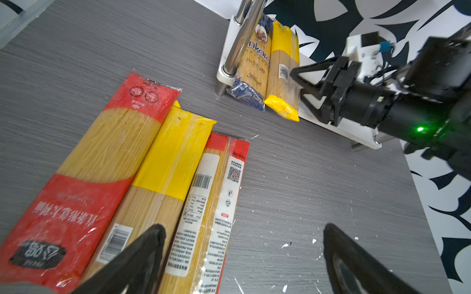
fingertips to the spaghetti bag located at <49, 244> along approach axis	0.052m
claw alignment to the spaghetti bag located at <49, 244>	left by 0.201m / down by 0.083m
